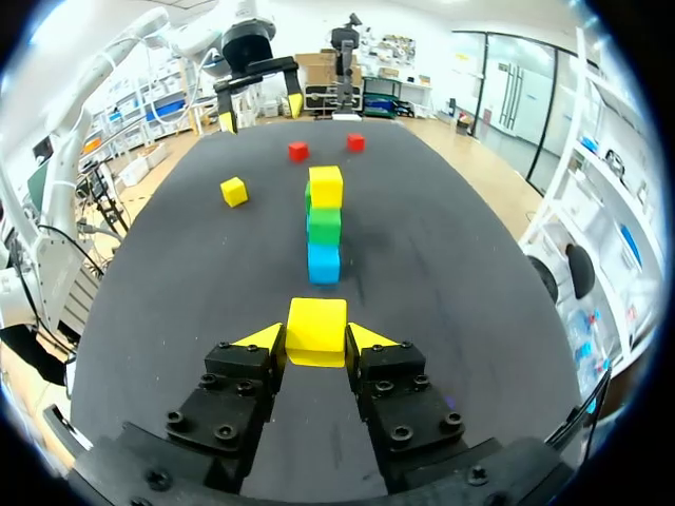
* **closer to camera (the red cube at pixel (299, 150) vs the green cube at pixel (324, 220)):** the green cube
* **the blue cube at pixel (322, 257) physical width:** 3.0 cm
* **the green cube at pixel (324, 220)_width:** 3.1 cm
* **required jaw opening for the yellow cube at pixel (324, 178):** 3.0 cm
